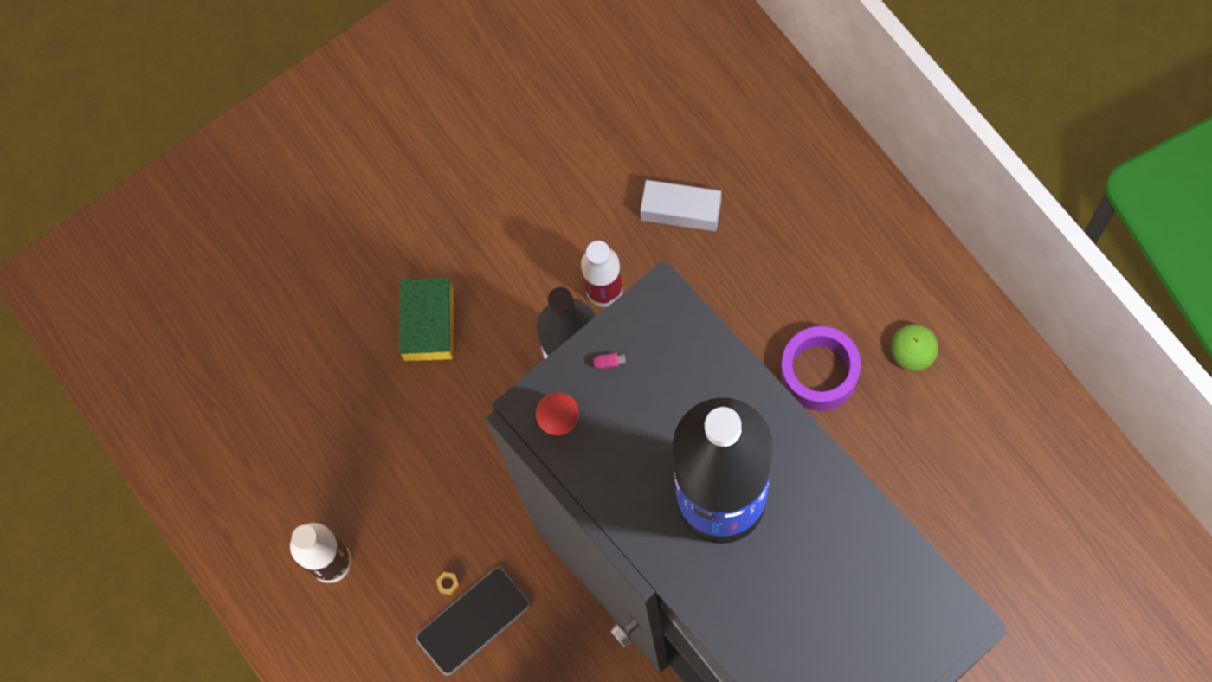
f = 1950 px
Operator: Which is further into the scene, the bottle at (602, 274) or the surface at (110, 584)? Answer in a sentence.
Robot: I think the surface at (110, 584).
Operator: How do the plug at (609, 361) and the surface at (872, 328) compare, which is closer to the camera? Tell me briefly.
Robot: The plug at (609, 361), by the look of it.
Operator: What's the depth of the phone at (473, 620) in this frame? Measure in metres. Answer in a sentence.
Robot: Its depth is about 2.51 metres.
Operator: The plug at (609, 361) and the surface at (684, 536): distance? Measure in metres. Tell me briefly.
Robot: Roughly 0.19 metres in a straight line.
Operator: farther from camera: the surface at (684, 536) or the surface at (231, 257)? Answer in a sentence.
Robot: I'd go with the surface at (231, 257).
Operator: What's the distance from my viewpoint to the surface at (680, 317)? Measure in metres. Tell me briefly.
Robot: About 1.99 metres from the camera.
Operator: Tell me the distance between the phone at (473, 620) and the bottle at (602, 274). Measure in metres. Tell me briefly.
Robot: About 0.48 metres, straight-line.
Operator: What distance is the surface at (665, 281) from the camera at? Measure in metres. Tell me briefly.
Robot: About 2.00 metres from the camera.
